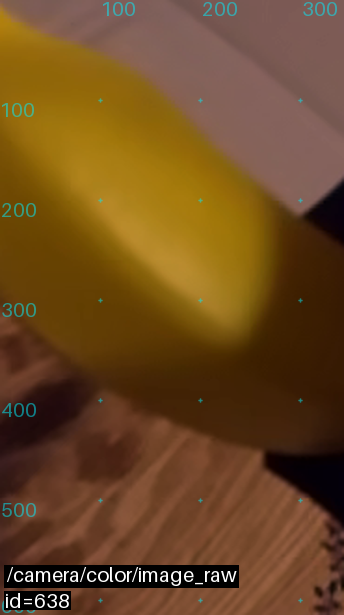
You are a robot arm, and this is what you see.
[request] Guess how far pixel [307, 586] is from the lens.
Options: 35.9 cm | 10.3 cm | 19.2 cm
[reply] 35.9 cm
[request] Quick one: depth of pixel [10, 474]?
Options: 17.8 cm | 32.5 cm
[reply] 32.5 cm
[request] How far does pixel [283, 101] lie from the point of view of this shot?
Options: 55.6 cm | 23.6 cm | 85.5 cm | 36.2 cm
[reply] 55.6 cm
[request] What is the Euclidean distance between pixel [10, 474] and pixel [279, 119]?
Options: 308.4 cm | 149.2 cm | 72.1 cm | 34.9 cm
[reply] 34.9 cm
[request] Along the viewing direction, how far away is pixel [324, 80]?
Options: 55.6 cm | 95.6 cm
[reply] 55.6 cm
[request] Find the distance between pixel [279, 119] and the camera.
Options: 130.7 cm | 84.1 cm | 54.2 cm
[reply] 54.2 cm
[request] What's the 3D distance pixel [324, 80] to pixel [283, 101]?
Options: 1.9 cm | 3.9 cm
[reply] 3.9 cm
